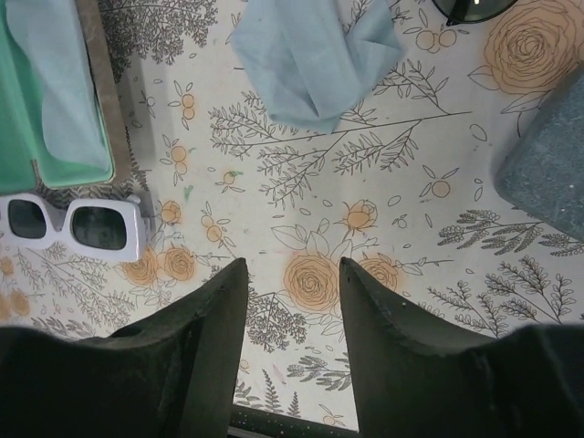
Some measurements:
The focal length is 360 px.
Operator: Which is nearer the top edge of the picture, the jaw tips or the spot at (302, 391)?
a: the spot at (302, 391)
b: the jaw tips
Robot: b
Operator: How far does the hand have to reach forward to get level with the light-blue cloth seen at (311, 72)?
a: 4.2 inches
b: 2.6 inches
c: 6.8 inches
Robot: a
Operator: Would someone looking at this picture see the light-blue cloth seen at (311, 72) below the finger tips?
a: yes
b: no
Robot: b
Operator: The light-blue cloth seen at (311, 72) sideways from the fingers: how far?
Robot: Right 0.4 inches
